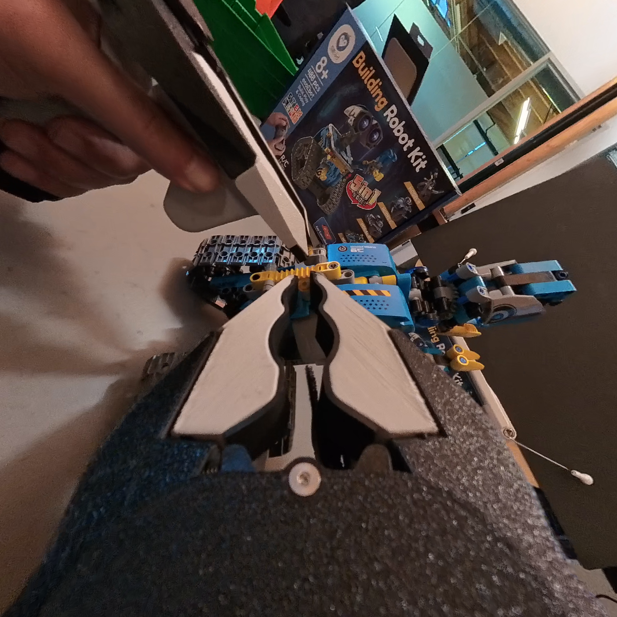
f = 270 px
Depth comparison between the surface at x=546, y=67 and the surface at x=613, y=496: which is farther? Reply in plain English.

Between the surface at x=546, y=67 and the surface at x=613, y=496, the object deeper in the scene is the surface at x=546, y=67.

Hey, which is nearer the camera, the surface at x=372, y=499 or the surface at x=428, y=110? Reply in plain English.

Comparing how far the surface at x=372, y=499 and the surface at x=428, y=110 are from the camera, the nearer is the surface at x=372, y=499.

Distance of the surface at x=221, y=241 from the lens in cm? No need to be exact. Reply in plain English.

The depth of the surface at x=221, y=241 is 22cm.

